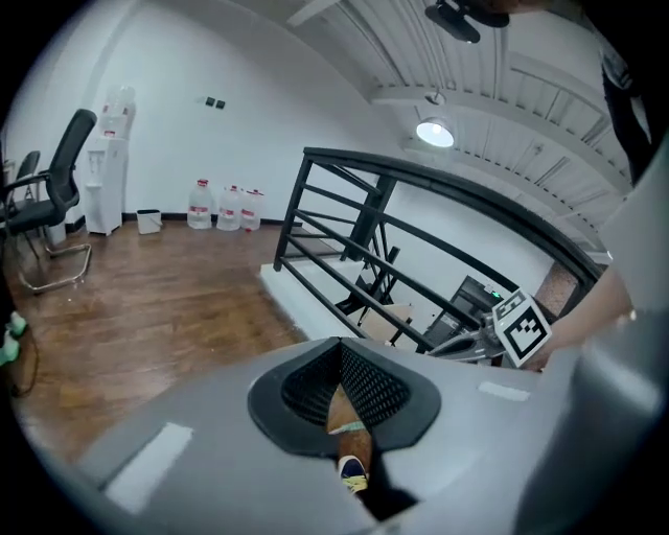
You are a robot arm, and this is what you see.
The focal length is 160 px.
Q: distance camera the point at (218, 357)
A: 19.1 inches
Q: Given the point at (273, 269) and the point at (284, 304), return the one closer to the camera.
A: the point at (284, 304)
Q: In three-dimensional space, how far apart are the point at (267, 248) and the point at (273, 269)?
A: 18.6 inches
Q: closer to camera: the point at (258, 239) or the point at (206, 245)?
A: the point at (206, 245)
Q: Which is nearer to the camera, would you say: the point at (267, 248) or the point at (305, 272)?
A: the point at (305, 272)
Q: How far do you reckon the point at (258, 239) is from the point at (218, 357)?
A: 46.7 inches
